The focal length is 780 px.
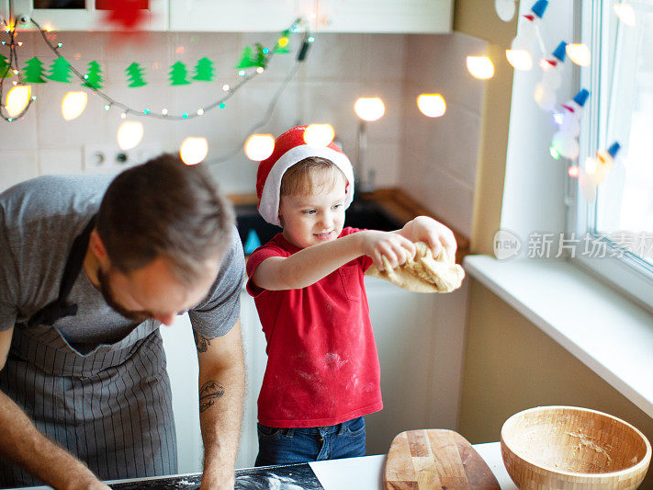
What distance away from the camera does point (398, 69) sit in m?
2.55

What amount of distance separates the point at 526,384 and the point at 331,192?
0.88 metres

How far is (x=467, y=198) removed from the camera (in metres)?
2.19

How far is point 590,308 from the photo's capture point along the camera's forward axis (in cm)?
181

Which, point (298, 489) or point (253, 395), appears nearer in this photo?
point (298, 489)

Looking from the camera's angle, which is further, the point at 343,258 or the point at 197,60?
the point at 197,60

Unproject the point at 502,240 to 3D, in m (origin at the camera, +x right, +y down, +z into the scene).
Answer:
(0.47, -0.01, 2.09)

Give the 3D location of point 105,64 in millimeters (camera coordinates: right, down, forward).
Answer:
(-647, -527, 2294)

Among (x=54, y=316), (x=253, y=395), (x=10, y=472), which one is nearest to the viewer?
(x=54, y=316)

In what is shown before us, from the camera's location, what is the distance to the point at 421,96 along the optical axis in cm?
245

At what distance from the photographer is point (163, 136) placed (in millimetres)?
2426

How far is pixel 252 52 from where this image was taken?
2.29 m

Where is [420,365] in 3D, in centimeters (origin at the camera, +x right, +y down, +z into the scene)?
(27, 35, 228)

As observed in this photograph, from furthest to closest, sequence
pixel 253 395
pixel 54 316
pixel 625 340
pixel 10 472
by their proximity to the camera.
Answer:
pixel 253 395 > pixel 625 340 > pixel 10 472 > pixel 54 316

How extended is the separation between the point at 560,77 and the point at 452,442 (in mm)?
1011

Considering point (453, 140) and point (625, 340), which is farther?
point (453, 140)

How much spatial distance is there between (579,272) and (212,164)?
1.16 metres

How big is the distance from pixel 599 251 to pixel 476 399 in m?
0.57

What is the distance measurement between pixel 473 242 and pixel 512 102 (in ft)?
1.36

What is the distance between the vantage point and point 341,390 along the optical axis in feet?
4.95

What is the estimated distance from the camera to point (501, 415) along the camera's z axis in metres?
2.12

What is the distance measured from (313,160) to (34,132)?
1.23 meters

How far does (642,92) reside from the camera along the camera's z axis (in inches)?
68.5
